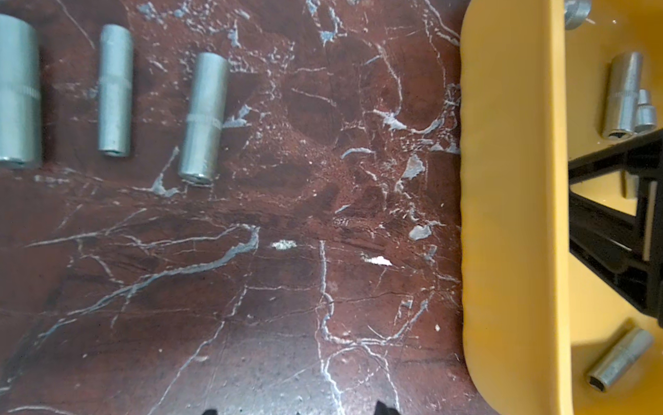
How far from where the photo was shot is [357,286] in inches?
6.86

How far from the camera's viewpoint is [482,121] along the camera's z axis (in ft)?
0.570

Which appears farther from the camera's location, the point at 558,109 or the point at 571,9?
the point at 571,9

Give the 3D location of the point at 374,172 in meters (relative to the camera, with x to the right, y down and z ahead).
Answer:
(0.021, -0.016, 0.182)

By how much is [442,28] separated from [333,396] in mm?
189

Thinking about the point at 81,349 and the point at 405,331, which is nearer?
the point at 81,349

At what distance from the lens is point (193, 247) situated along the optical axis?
0.482ft

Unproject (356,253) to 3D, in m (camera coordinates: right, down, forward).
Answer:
(0.011, 0.022, 0.175)

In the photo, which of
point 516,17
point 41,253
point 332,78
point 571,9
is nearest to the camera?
point 41,253

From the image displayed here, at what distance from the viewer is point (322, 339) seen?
166 millimetres

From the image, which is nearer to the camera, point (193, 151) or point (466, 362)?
point (193, 151)

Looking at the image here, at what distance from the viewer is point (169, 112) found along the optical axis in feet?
0.484

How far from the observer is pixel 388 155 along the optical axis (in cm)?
18.6

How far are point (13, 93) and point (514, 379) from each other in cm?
21.5

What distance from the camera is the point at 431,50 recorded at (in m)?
0.200

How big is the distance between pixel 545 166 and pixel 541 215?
16mm

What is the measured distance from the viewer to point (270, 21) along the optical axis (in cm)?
16.7

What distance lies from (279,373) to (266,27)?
14.9cm

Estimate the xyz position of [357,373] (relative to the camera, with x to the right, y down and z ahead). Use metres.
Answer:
(0.012, 0.076, 0.171)

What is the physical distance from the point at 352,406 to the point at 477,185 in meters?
0.115

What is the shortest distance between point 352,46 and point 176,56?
0.085m

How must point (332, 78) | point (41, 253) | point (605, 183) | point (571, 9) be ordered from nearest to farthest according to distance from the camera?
1. point (41, 253)
2. point (332, 78)
3. point (571, 9)
4. point (605, 183)

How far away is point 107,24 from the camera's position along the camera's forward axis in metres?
0.141
